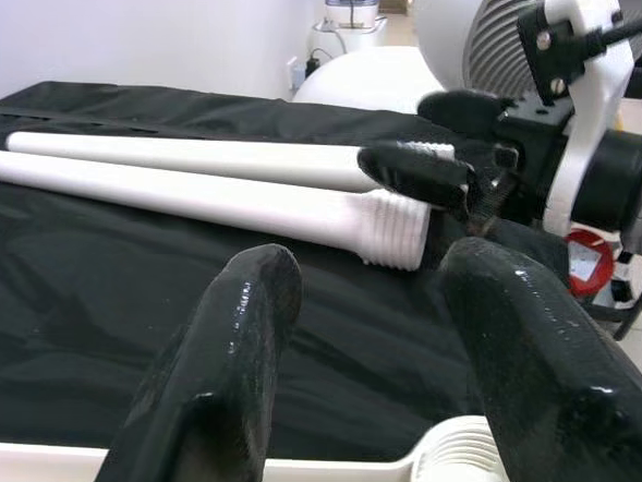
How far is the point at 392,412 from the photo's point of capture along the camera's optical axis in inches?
7.40

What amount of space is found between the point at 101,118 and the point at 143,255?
0.807 feet

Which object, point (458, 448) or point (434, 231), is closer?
point (458, 448)

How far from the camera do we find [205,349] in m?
0.061

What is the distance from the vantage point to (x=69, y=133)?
0.397 m

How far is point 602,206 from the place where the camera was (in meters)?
0.195

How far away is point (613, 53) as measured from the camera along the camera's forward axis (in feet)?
0.552

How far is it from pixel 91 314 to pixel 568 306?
0.237m

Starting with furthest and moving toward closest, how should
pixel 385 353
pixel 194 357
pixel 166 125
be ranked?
1. pixel 166 125
2. pixel 385 353
3. pixel 194 357

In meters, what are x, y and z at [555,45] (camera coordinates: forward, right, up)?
(0.170, 0.093, 0.077)

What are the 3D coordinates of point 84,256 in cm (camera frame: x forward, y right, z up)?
(27.5, -14.7, -1.0)

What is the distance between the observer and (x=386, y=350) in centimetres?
21.2

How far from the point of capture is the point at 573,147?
0.191 m

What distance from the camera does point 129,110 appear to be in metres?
0.455

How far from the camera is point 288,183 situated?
291 mm

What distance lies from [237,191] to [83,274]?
10.3 cm

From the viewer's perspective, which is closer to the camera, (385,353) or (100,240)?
(385,353)

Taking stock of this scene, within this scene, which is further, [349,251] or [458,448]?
[349,251]

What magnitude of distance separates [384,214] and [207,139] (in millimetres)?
228

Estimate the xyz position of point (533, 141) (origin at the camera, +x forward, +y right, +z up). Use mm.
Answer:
(204, 100, 47)

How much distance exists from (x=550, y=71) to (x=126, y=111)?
0.408 meters

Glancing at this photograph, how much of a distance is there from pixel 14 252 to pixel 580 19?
330 millimetres

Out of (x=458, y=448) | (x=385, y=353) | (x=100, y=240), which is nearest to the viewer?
(x=458, y=448)
